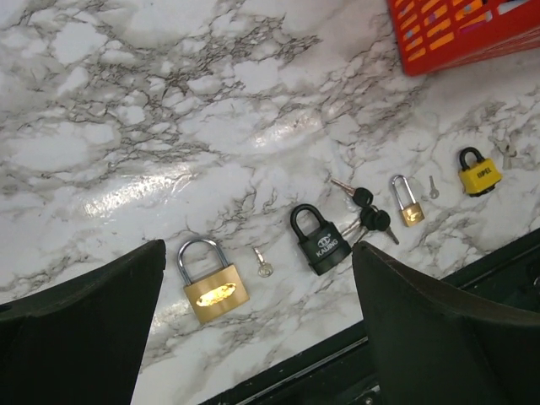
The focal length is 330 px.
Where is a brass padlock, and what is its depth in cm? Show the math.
Position in the image: (220, 291)
Edge pixels: (190, 240), (226, 312)
Apparent size = sqrt((226 - 190)**2 + (312 - 240)**2) = 80 px
Physical size ~ 9.8 cm
Depth = focal length * physical size / apparent size = 330 * 9.8 / 80 = 40.4 cm
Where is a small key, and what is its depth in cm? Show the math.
Position in the image: (363, 197)
Edge pixels: (333, 178), (370, 202)
Apparent size = sqrt((370 - 333)**2 + (202 - 178)**2) = 44 px
Physical size ~ 6.1 cm
Depth = focal length * physical size / apparent size = 330 * 6.1 / 44 = 45.7 cm
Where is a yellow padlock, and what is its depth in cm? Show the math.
Position in the image: (478, 177)
Edge pixels: (467, 148), (487, 192)
Apparent size = sqrt((487 - 467)**2 + (192 - 148)**2) = 48 px
Physical size ~ 6.9 cm
Depth = focal length * physical size / apparent size = 330 * 6.9 / 48 = 47.4 cm
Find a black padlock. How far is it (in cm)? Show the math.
Position in the image: (325, 248)
Edge pixels: (300, 247), (332, 223)
Apparent size = sqrt((332 - 300)**2 + (247 - 223)**2) = 40 px
Physical size ~ 5.2 cm
Depth = focal length * physical size / apparent size = 330 * 5.2 / 40 = 42.9 cm
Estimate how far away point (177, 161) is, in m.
0.398
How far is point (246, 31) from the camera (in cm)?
41.0
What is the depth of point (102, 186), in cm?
38.0
